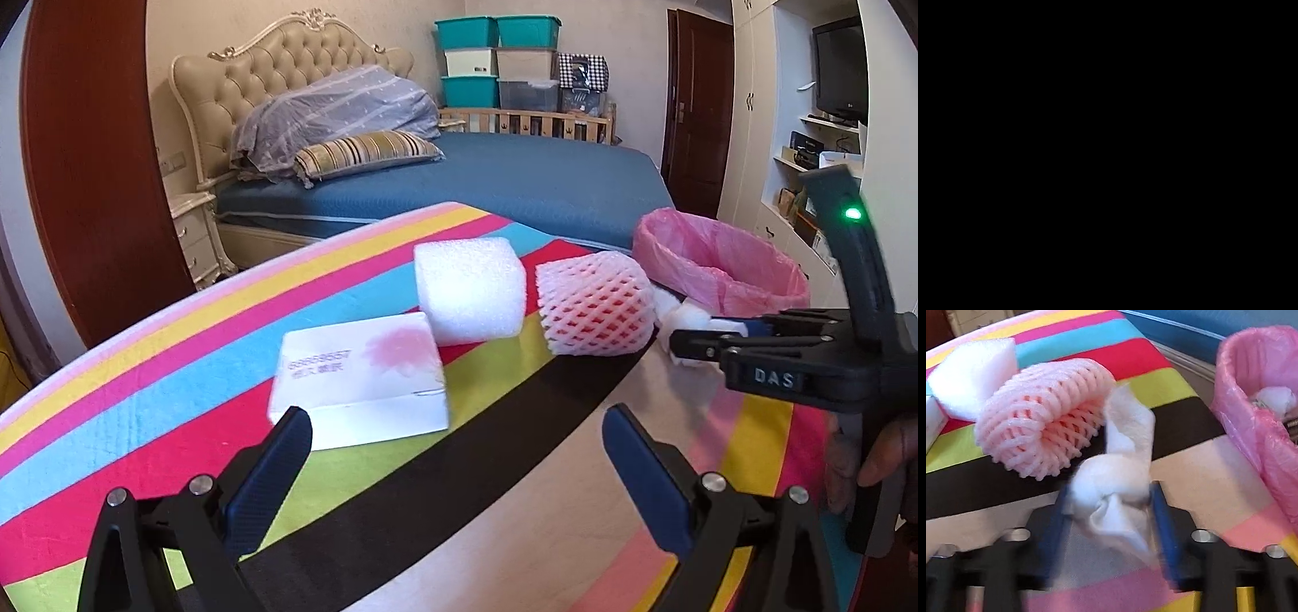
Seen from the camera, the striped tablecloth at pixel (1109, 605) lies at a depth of 108 mm.
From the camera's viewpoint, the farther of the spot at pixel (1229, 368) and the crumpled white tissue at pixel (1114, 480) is the spot at pixel (1229, 368).
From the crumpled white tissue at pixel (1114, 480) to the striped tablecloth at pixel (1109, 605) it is 64 mm.
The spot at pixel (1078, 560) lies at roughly 124 mm from the camera.
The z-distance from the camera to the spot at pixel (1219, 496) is 137 mm.
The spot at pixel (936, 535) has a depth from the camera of 134 mm.
